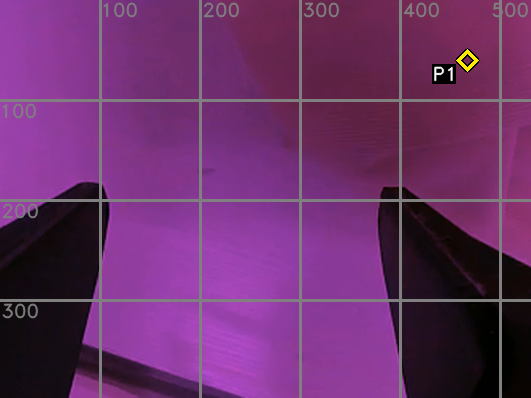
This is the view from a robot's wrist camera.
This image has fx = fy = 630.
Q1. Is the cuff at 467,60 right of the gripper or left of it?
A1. right

